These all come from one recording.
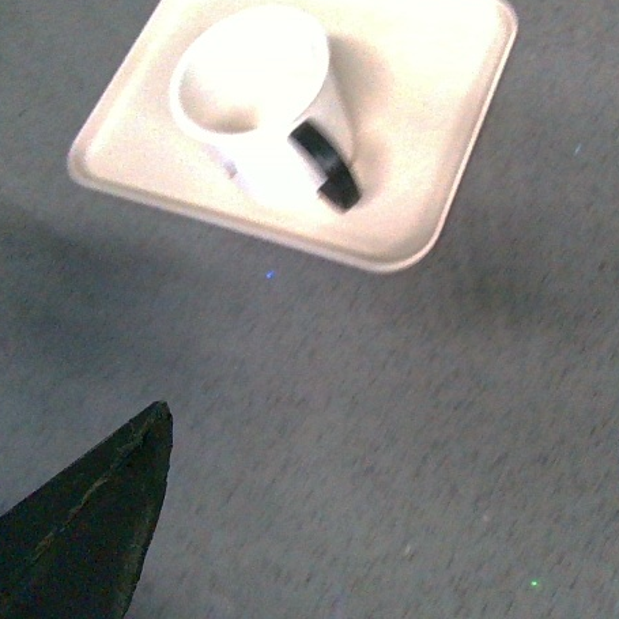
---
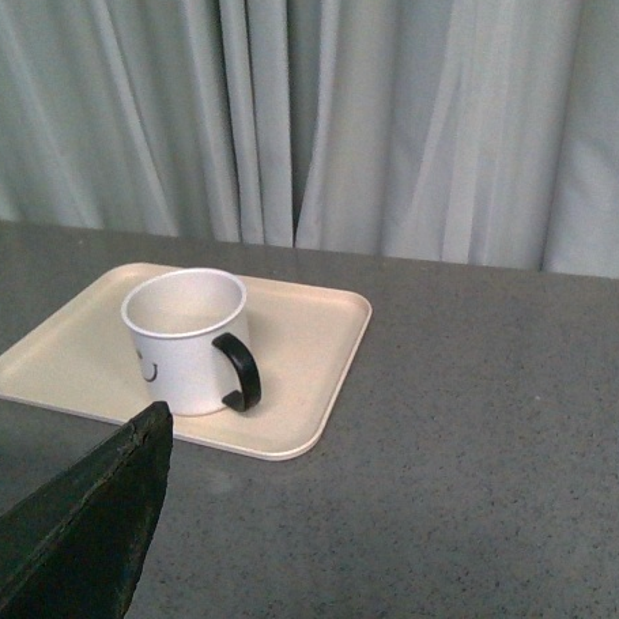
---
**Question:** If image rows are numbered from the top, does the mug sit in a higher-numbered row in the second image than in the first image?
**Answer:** yes

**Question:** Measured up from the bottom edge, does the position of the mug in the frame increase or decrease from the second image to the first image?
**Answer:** increase

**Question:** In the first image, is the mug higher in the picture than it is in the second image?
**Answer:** yes

